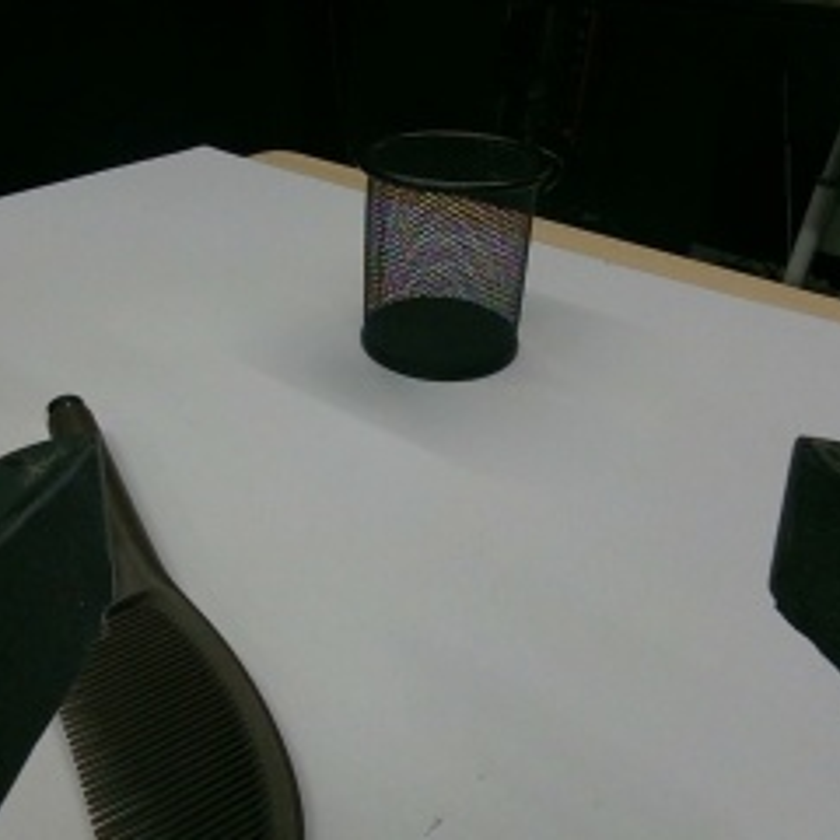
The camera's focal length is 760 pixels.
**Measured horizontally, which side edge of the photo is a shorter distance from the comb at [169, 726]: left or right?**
left

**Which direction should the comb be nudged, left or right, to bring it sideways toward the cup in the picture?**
right

